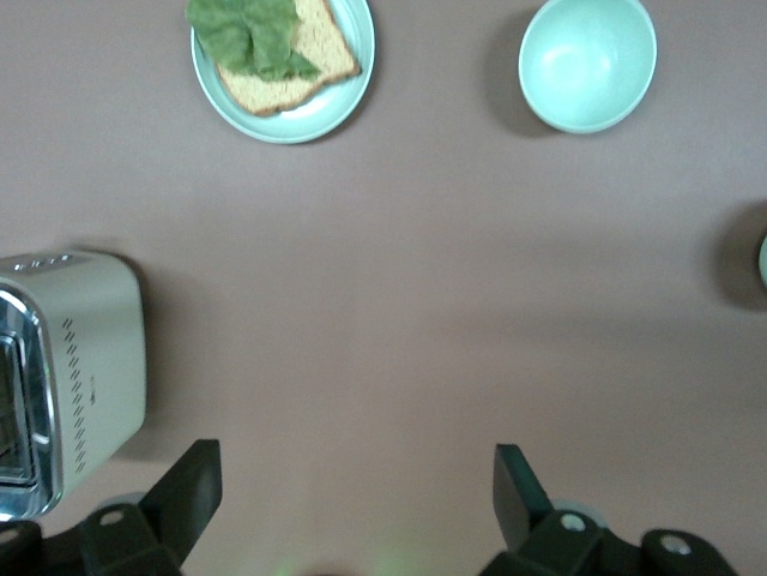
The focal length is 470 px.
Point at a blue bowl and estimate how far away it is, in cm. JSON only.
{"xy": [590, 51], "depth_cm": 49.9}
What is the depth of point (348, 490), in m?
0.64
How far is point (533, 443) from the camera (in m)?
0.62
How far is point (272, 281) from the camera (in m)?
0.58
